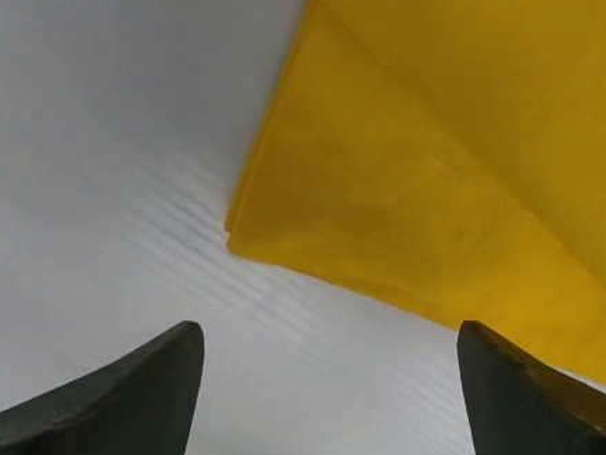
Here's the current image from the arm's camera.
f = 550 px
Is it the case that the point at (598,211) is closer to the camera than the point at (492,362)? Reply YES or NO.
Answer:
NO
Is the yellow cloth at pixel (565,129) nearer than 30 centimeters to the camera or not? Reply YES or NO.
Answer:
YES
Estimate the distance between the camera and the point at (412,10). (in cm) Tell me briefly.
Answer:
Approximately 12.5 centimeters.
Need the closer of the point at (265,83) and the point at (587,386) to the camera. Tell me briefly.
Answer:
It's the point at (587,386).
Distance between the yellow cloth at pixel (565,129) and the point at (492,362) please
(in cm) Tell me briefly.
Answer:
About 6.4 centimeters, straight-line.
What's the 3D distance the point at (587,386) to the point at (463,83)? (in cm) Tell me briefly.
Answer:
Close to 7.6 centimeters.
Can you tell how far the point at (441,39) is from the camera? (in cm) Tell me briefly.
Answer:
It's 12.7 centimeters away.
